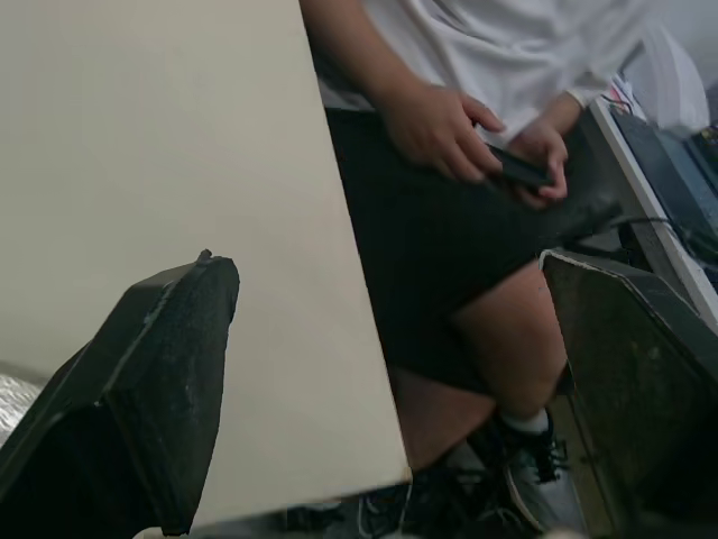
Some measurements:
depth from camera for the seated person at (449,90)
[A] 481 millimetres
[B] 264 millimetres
A
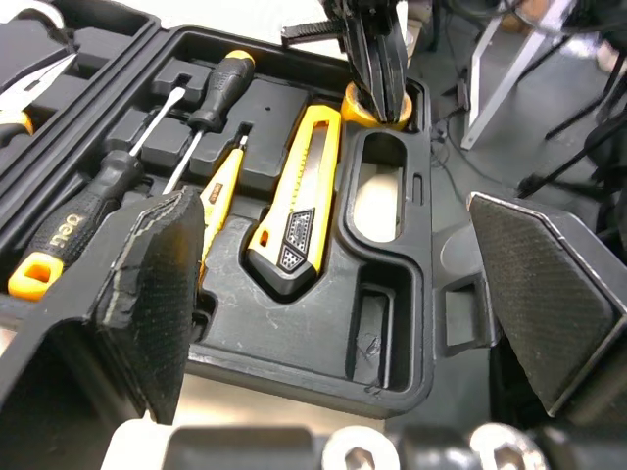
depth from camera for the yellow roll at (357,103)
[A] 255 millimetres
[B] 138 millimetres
A
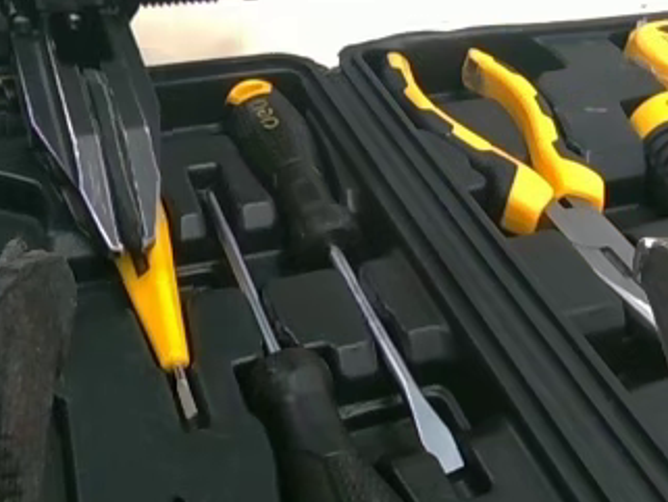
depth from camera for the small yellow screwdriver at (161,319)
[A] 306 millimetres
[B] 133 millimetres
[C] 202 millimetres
C
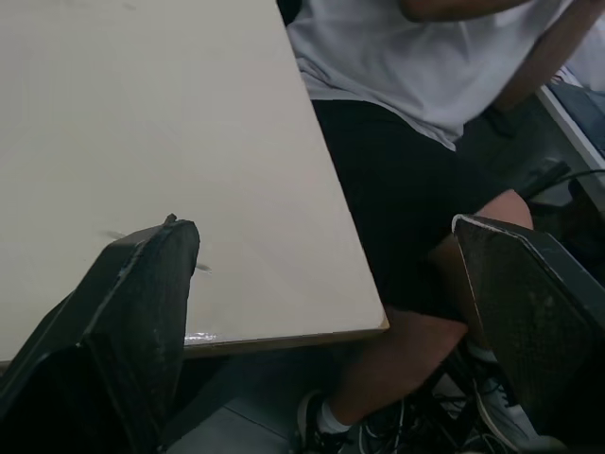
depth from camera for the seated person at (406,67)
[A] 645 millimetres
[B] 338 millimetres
A
